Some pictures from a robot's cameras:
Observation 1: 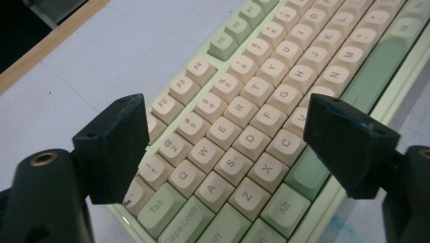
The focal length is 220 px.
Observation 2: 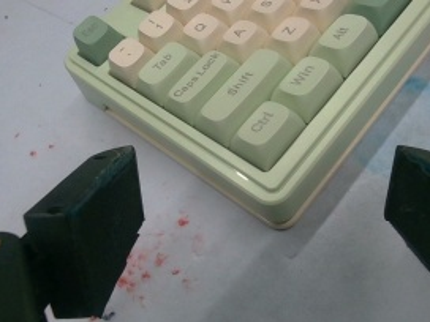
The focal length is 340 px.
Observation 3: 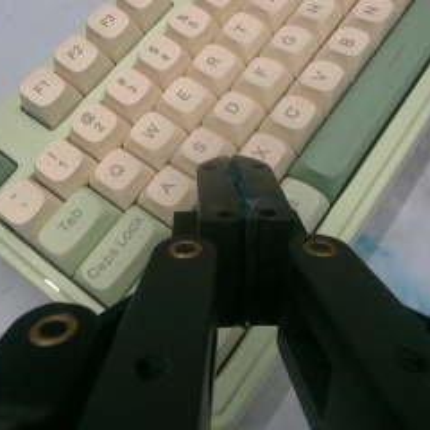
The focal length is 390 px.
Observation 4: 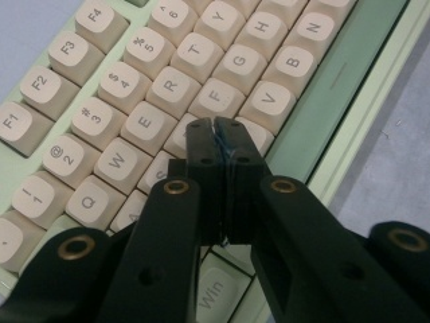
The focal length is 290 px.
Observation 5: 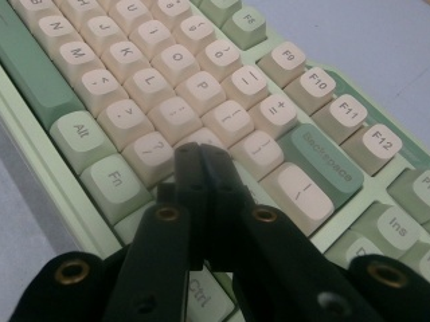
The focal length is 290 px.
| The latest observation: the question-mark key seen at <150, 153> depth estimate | 11.0 cm |
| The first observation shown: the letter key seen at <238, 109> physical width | 1.6 cm |
